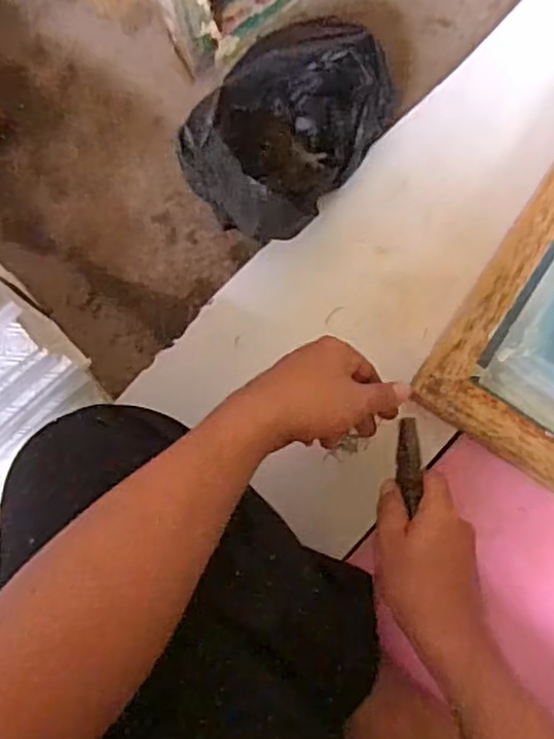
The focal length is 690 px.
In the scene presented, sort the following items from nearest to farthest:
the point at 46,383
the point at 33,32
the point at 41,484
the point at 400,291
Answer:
the point at 41,484 < the point at 46,383 < the point at 400,291 < the point at 33,32

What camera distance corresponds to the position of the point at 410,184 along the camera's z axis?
63.2cm

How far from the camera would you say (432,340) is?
61.3 cm

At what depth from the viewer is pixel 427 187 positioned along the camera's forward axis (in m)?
0.631

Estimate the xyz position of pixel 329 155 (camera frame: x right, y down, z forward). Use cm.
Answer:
(4.7, -18.9, 61.5)

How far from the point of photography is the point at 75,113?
27.09 inches

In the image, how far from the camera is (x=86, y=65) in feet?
2.289

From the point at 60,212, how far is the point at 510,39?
0.457 metres

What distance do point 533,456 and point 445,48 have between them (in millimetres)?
412

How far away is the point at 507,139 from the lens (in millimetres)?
635

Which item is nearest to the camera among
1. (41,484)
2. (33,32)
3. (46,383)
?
(41,484)

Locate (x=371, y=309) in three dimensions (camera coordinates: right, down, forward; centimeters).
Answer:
(8.6, -5.4, 62.4)

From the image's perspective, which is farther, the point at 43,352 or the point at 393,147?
the point at 393,147

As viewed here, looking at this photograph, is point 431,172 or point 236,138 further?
point 431,172

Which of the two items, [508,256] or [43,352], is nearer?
[43,352]

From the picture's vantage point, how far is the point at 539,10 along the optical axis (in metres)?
0.647

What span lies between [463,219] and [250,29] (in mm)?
270

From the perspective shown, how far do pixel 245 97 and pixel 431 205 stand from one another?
19.3 cm

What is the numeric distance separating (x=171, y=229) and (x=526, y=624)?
0.486 metres

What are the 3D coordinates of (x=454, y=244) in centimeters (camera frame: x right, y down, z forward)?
(16.3, -11.5, 62.8)

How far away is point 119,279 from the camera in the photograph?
0.668 metres

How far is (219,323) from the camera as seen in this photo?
62.7 centimetres

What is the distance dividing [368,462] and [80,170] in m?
0.395
